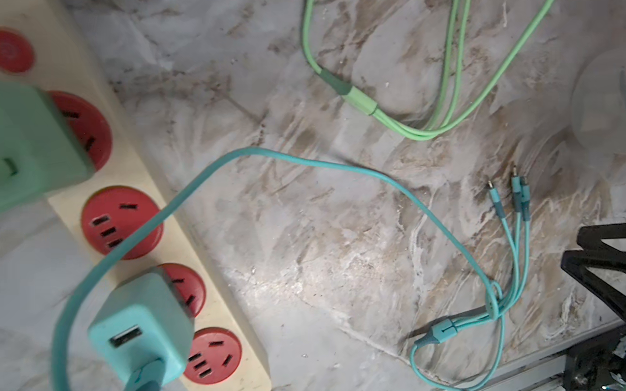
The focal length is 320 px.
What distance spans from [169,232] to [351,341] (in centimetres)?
16.4

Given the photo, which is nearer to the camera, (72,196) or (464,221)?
(72,196)

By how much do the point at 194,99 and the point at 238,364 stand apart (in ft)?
0.51

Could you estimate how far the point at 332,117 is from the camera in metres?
0.23

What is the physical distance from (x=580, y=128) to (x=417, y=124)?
16.1cm

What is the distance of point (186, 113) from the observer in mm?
203

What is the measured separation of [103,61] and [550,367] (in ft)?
1.58

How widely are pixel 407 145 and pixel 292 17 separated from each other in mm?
112

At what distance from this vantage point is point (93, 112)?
6.53 inches

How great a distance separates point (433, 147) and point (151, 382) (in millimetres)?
225

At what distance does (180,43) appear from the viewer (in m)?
0.20

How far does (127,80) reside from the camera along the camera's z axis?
0.19 metres

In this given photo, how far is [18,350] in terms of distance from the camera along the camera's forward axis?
200 millimetres

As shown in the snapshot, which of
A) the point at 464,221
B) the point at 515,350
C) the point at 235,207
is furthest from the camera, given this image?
the point at 515,350

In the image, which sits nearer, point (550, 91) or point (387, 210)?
point (387, 210)

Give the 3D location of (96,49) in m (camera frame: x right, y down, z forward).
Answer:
(-0.113, -0.071, 0.189)

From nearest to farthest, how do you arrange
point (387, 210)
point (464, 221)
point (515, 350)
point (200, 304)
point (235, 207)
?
1. point (200, 304)
2. point (235, 207)
3. point (387, 210)
4. point (464, 221)
5. point (515, 350)

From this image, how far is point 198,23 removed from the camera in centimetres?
19.8

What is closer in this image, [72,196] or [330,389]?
[72,196]

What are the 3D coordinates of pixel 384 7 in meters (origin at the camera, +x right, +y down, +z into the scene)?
(0.049, -0.116, 0.223)

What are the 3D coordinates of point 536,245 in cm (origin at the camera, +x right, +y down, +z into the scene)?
(21.9, 4.6, 29.8)

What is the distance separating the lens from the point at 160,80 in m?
0.20

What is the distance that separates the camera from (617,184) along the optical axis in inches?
12.38
